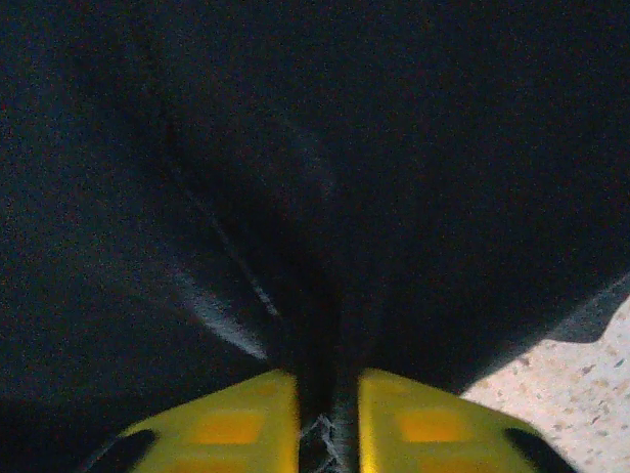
What distance separates pixel x=412, y=179 from the camera? Round it.
Answer:
12 centimeters
What depth would a depth sensor at the camera report for pixel x=578, y=209? Round it.
Answer:
12 centimeters
distance pixel x=412, y=179 and pixel x=490, y=222
Round it.
Answer:
3 centimeters
Guess how far pixel x=375, y=130 is from the lens. Round it.
Answer:
12 centimeters
Based on this photo, what's the distance between pixel x=498, y=130 and pixel x=246, y=403? Round it.
Answer:
11 centimeters
depth of pixel x=490, y=222 relative to pixel x=246, y=403, how much more
Round it.
Answer:
5 centimeters
